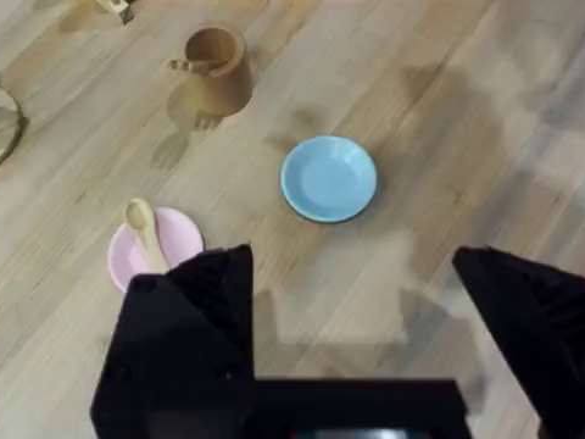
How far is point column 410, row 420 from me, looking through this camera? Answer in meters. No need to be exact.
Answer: Around 0.08 meters
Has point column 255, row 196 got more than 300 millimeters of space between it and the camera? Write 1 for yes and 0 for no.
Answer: 1
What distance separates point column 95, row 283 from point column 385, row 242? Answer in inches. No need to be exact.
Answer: Around 9 inches
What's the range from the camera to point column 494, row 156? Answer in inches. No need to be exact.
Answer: Around 16 inches
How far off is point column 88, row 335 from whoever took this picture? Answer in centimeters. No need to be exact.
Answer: Around 34 centimeters
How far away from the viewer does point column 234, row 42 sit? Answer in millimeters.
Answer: Around 370 millimeters
